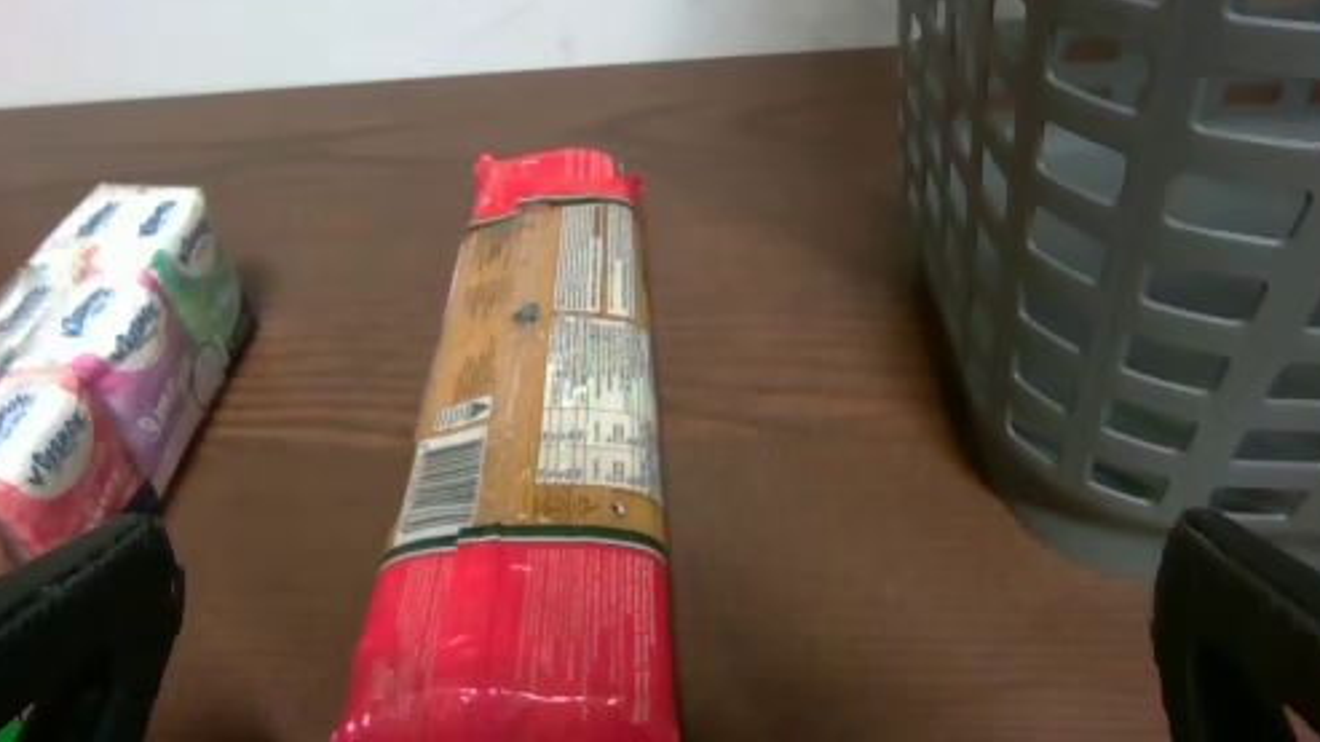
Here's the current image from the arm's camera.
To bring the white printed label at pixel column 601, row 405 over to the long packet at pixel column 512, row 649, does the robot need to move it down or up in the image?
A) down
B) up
A
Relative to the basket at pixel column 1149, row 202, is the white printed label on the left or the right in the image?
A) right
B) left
B
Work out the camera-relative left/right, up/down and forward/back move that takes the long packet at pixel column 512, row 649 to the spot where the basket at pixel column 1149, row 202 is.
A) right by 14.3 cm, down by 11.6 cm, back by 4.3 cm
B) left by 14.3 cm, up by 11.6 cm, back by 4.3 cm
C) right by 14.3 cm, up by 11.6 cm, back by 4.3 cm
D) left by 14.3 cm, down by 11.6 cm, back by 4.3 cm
C
